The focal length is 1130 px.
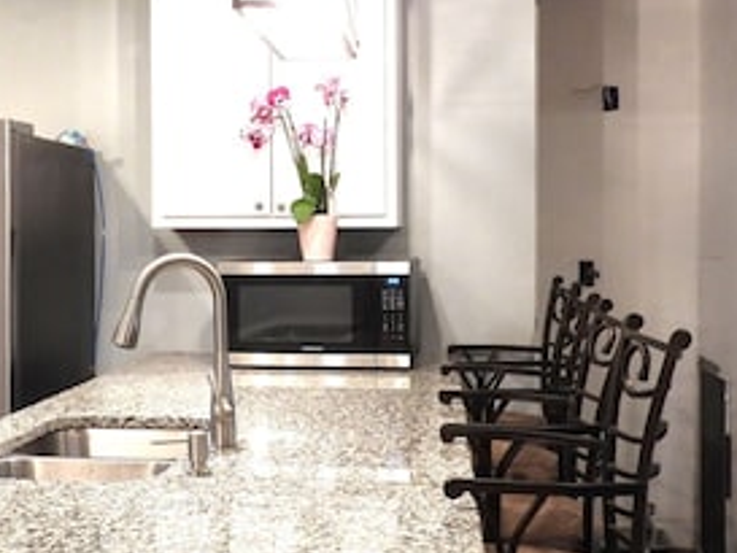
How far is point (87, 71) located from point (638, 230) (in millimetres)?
2273

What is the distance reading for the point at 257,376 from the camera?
330cm

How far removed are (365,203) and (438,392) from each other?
1.00 m

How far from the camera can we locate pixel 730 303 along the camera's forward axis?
430 cm

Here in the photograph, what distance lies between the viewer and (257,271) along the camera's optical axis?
3.54 meters

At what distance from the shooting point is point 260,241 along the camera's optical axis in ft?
13.1

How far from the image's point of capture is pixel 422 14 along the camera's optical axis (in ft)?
12.7

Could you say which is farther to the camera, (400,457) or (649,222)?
(649,222)

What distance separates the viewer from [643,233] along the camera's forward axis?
4715mm

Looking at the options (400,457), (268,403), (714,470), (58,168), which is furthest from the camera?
(714,470)

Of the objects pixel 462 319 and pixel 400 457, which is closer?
pixel 400 457

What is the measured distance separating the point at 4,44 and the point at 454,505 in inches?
121

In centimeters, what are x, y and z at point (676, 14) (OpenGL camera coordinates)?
(121, 104, -467)

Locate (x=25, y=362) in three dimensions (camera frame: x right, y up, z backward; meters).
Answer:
(-1.04, -0.26, -3.34)

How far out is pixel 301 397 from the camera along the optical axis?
2803 mm

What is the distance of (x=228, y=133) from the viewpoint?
3724 mm

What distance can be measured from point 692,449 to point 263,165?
2175 mm

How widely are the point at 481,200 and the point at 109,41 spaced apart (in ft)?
4.79

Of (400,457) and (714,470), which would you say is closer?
(400,457)

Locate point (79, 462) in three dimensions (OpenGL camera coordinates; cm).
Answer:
(-56, -36, -215)

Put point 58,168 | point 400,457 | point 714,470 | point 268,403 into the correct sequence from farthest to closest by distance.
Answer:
1. point 714,470
2. point 58,168
3. point 268,403
4. point 400,457

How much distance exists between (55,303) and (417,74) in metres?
1.44

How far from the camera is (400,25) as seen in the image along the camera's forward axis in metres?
3.74
